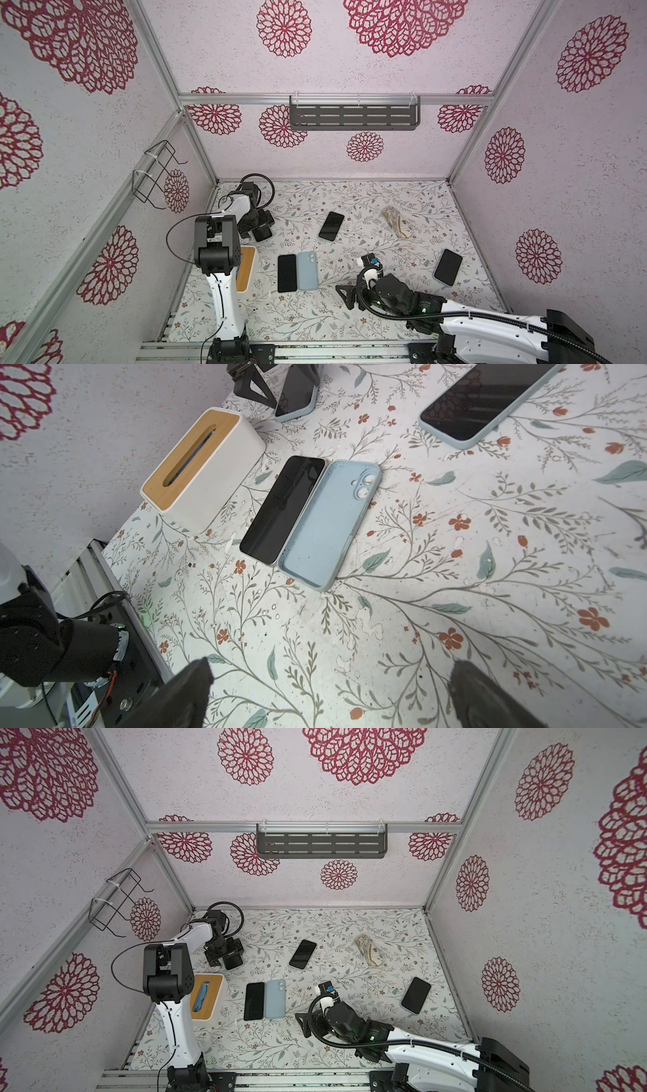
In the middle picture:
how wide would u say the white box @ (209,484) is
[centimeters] I'd put it at 17.3 centimeters.
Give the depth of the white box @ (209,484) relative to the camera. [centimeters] The depth is 36.8 centimeters.
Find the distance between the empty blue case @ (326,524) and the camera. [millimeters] I'd estimate 293 millimeters.
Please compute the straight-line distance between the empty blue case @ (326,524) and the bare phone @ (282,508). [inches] Approximately 2.7 inches.
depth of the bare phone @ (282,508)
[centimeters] About 32.6 centimeters.
